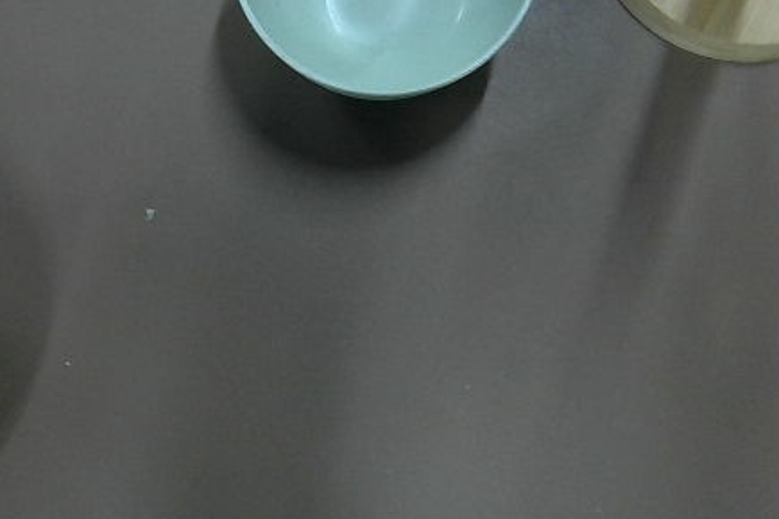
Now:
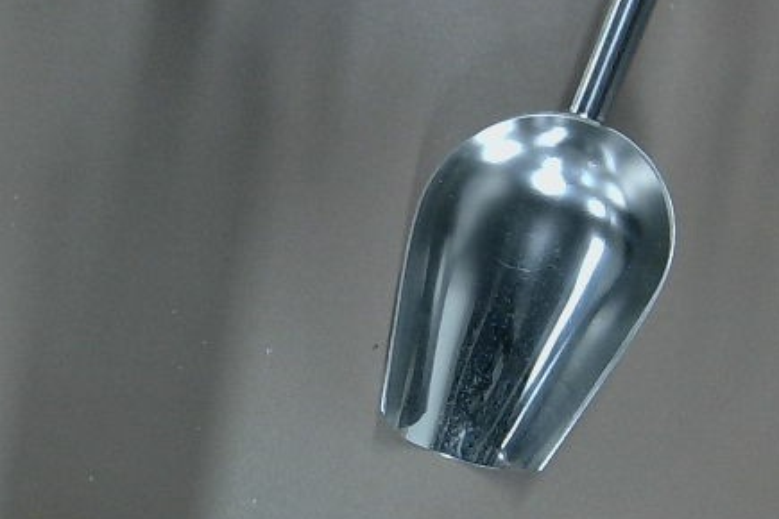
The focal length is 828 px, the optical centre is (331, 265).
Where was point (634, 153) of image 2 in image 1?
out of view
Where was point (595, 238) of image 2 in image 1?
out of view
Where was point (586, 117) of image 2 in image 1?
out of view
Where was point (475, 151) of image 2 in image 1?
out of view
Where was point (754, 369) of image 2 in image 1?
out of view
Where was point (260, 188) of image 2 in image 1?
[689, 412]
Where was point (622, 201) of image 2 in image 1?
out of view
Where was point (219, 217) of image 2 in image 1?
[649, 433]
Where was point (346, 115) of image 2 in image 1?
[773, 356]
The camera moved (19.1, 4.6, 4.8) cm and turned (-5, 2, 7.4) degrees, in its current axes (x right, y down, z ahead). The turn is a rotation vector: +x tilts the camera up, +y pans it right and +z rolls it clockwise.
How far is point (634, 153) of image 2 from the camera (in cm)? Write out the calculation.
Same point in image 1: out of view, so can't triangulate
Depth by eye ≈ 30.3 cm
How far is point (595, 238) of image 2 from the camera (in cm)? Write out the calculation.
Same point in image 1: out of view, so can't triangulate
Depth by eye ≈ 32.2 cm
